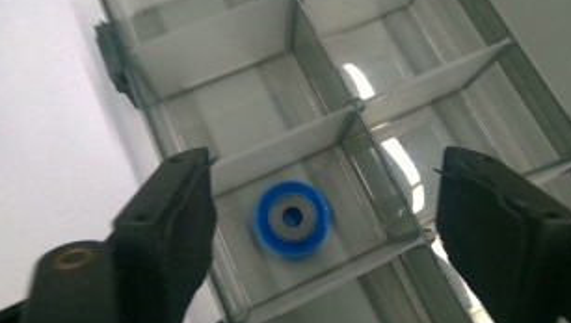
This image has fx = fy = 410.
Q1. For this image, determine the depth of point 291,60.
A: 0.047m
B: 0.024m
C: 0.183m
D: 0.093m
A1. C: 0.183m

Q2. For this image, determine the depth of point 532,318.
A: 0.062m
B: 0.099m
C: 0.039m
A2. A: 0.062m

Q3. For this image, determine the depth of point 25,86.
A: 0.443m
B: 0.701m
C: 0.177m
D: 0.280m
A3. C: 0.177m

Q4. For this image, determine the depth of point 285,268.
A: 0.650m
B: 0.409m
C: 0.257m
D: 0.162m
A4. D: 0.162m

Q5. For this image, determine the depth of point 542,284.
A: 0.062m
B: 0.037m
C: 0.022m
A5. A: 0.062m

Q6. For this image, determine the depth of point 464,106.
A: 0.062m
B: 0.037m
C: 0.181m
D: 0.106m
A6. C: 0.181m

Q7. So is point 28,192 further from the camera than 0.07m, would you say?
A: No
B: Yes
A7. B: Yes

